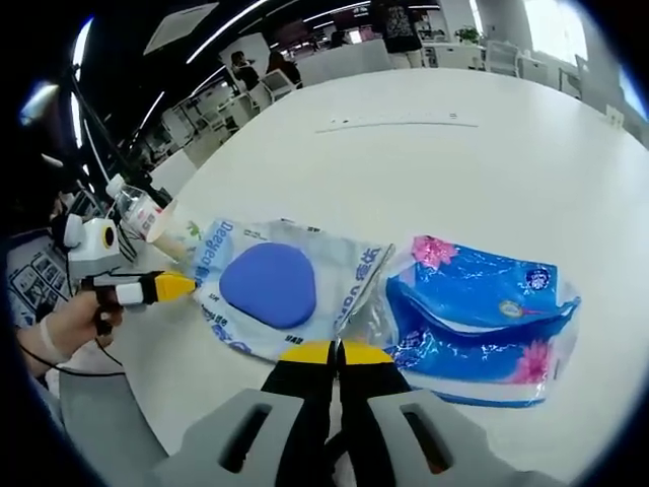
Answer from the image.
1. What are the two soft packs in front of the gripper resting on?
A white table
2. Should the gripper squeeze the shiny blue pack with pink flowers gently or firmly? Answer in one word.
Gently
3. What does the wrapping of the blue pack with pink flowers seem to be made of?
It seems to be made of thin, shiny plastic film.
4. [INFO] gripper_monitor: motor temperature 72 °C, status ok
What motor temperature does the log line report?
The log line reports a motor temperature of 72 °C.
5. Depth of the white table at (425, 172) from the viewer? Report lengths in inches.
8.2
